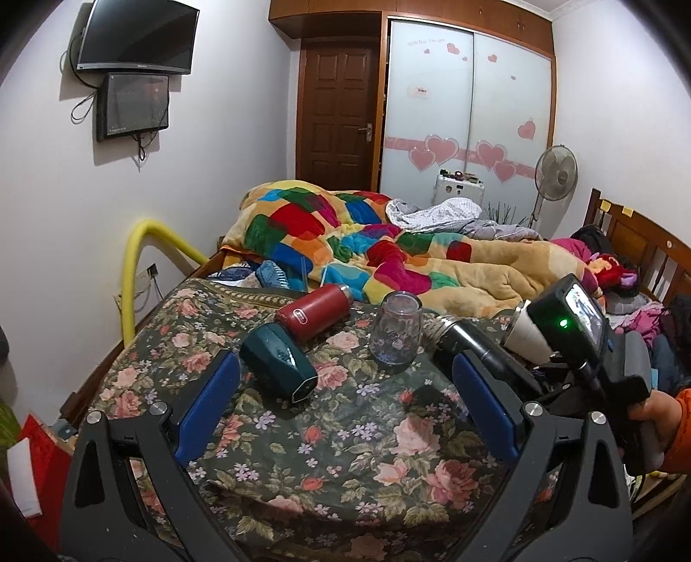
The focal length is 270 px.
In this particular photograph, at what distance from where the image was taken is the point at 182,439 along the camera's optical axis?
6.0 cm

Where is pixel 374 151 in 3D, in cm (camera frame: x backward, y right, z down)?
(-196.8, 22.9, -102.4)

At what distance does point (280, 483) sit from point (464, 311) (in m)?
0.553

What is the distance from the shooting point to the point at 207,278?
2.345ft

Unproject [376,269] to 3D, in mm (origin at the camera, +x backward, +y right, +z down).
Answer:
(-727, 83, -23)

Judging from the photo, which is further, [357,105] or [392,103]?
[357,105]

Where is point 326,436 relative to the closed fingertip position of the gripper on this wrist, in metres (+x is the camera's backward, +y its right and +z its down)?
(-0.133, -0.023, 0.146)

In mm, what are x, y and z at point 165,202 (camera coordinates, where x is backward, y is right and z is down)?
(-1129, -958, -399)

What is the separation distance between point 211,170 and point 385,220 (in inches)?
47.65

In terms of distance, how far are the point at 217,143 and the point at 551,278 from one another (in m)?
1.929

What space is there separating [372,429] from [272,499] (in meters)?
0.141

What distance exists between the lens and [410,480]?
8.44 inches

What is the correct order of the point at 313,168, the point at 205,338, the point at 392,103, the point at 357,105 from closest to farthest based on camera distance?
the point at 205,338 < the point at 392,103 < the point at 357,105 < the point at 313,168

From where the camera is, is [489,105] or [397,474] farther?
[489,105]

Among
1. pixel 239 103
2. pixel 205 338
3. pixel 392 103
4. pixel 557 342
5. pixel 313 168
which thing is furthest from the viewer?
pixel 313 168

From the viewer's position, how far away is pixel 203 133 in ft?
4.257

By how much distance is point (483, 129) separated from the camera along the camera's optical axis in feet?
5.635

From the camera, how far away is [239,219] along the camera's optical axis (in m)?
0.876

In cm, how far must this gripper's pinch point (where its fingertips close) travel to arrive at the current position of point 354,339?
27.6

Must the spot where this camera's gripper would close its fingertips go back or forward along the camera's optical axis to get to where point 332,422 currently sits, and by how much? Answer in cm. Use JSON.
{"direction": "forward", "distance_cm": 15.0}

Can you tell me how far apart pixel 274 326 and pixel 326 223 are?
606 mm

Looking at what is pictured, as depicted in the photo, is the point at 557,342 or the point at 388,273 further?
the point at 388,273

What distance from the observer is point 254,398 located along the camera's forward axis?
30.0 centimetres

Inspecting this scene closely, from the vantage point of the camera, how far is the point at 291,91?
2.334 metres

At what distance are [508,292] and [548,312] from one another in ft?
1.929

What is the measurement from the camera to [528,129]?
62.63 inches

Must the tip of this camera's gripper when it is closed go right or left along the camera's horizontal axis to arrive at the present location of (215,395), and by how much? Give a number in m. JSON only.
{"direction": "left", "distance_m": 0.051}
